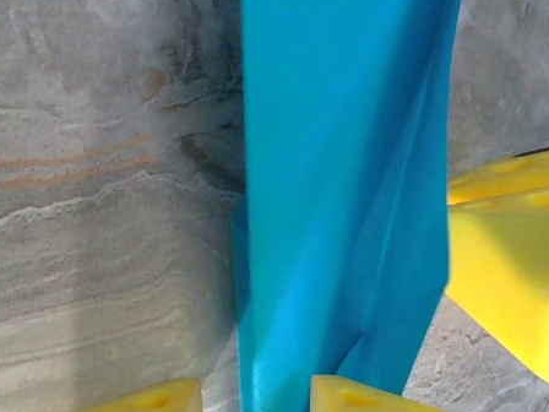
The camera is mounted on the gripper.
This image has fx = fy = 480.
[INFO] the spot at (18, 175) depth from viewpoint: 6.8 centimetres
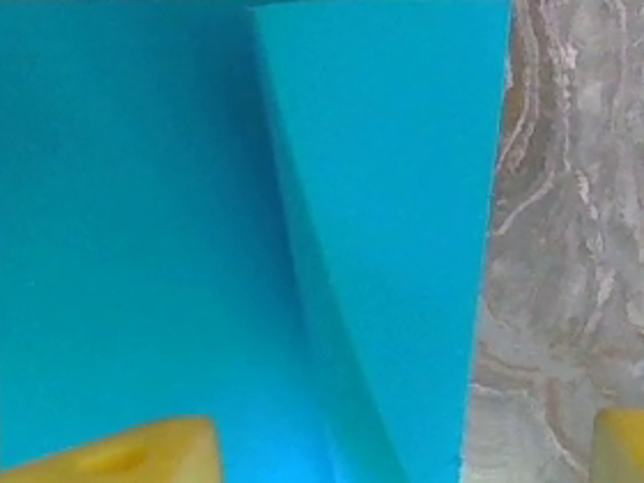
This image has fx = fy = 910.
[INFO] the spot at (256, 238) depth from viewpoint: 14.5 centimetres
